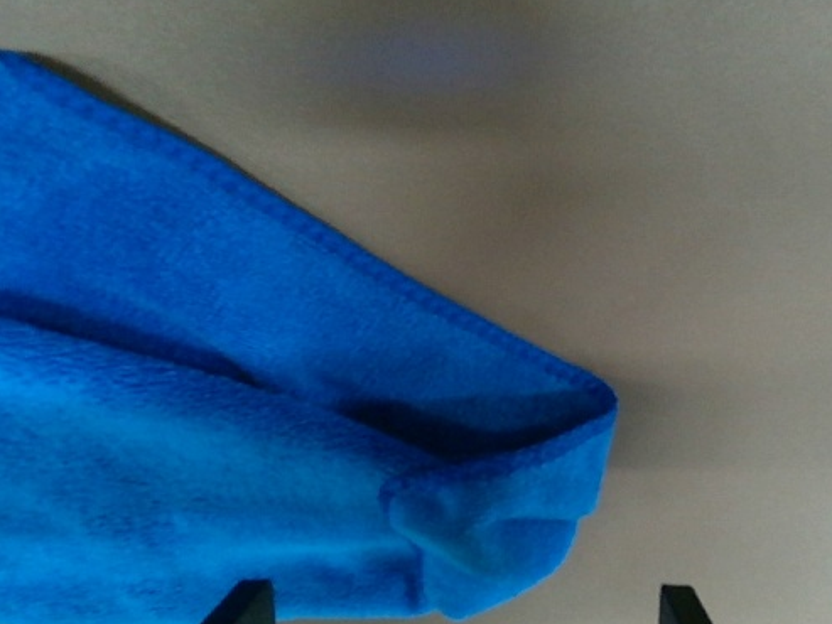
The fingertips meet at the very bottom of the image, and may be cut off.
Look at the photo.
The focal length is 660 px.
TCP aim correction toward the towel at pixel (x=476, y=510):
right: 0.1 centimeters; up: 2.3 centimeters
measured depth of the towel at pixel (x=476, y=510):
16.1 centimeters
